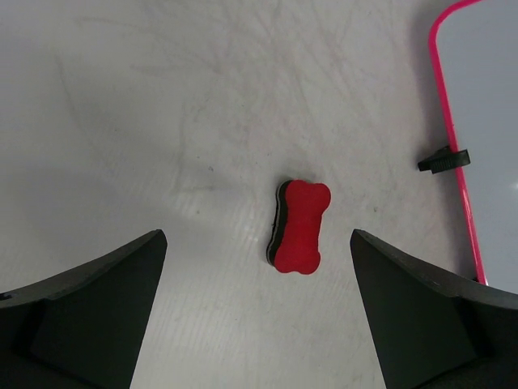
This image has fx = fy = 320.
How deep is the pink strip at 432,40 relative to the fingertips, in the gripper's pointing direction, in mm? 190 millimetres forward.
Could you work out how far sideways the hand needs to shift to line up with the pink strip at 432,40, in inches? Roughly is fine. Roughly 6 inches to the right.
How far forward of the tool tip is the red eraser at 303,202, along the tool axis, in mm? Roughly 69 millimetres ahead of the tips.
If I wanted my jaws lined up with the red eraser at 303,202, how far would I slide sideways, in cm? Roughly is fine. Roughly 3 centimetres to the right.
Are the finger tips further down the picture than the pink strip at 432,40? Yes.
